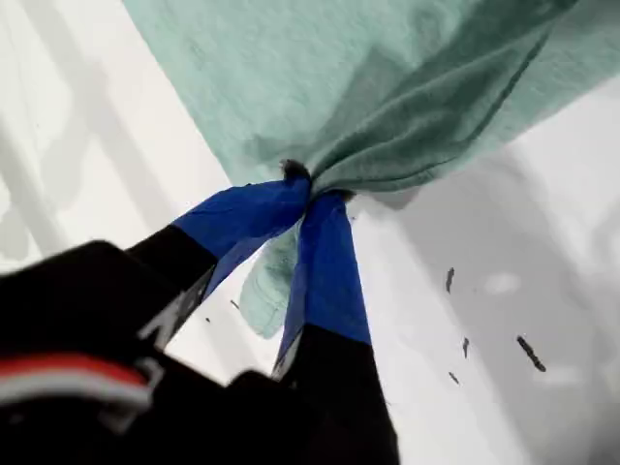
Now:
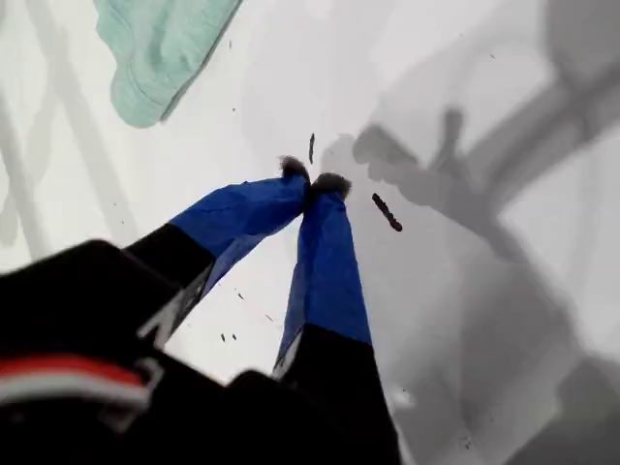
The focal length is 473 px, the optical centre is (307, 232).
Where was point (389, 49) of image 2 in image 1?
[585, 249]
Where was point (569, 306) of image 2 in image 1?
out of view
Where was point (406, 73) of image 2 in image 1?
[599, 271]
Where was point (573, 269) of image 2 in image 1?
out of view
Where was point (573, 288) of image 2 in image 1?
out of view
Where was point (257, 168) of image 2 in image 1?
[414, 293]
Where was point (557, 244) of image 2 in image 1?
out of view
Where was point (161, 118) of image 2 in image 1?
hidden
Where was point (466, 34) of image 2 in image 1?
out of view
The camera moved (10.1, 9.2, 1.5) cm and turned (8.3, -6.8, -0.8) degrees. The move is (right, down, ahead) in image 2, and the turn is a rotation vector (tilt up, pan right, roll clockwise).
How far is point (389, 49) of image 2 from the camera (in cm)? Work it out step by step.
Match in image 1: (585, 249)
Lens distortion: small
Corrected for the turn = (585, 249) rotated by (-8.3, 6.8, 0.8) degrees = (672, 328)
Shift in x = 672 - 389 = 283 px
Pixels from centre = 672 - 307 = 365 px
Depth = (focal length * move right - pixels from centre * move ahead) / shift = (473 * 10.1 - 365 * 1.5) / 283 = (4777.3 - 547.5) / 283 = 4229.8 / 283 = 14.9 cm
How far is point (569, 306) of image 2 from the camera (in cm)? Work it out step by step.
Match in image 1: out of view, so can't triangulate
Depth: about 13.2 cm
